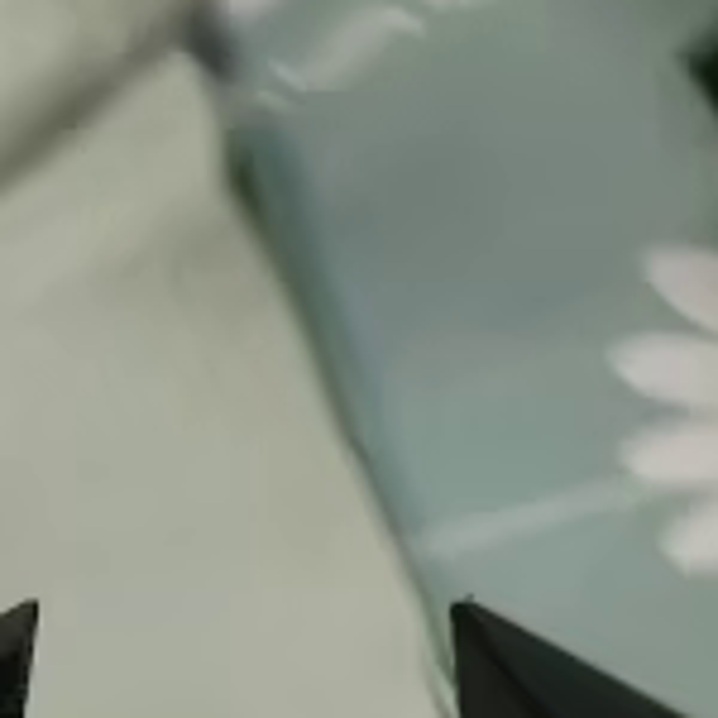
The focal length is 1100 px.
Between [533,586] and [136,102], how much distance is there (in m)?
0.152

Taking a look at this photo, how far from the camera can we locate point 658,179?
0.733ft

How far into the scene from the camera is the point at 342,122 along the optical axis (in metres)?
0.251

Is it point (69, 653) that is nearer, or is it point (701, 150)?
point (701, 150)

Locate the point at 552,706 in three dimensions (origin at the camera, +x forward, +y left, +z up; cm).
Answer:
(15.3, -2.7, -4.8)

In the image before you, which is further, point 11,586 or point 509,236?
point 11,586

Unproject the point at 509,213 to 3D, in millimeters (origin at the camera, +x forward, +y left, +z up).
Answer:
(239, -31, 31)

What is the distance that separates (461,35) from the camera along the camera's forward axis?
23.5 centimetres

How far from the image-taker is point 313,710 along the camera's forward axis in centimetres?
29.5

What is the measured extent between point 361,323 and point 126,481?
0.297 ft

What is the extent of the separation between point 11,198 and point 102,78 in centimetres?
4.7

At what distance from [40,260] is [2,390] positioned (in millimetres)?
45

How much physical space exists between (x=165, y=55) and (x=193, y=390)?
84mm

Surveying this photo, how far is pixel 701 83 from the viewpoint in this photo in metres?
0.216

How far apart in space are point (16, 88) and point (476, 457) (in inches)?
6.14

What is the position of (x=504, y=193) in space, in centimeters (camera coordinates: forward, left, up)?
(23.8, -3.0, 3.5)

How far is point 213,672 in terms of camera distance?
30.8 cm

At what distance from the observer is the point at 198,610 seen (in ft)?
1.000

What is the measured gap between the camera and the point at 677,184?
22.2cm

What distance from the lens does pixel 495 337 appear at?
0.246 meters
